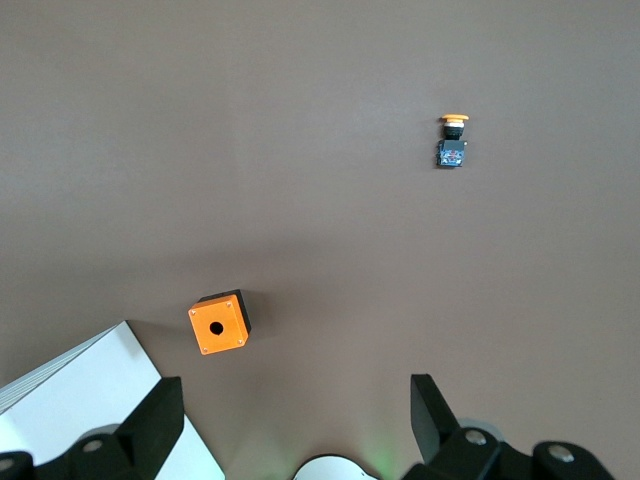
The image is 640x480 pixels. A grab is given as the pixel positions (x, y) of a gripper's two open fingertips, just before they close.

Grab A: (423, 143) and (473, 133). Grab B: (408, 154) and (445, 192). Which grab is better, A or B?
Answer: A

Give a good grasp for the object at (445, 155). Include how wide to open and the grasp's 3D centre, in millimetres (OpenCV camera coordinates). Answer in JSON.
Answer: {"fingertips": [[432, 139], [467, 142]], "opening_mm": 56, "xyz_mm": [201, -158, 608]}

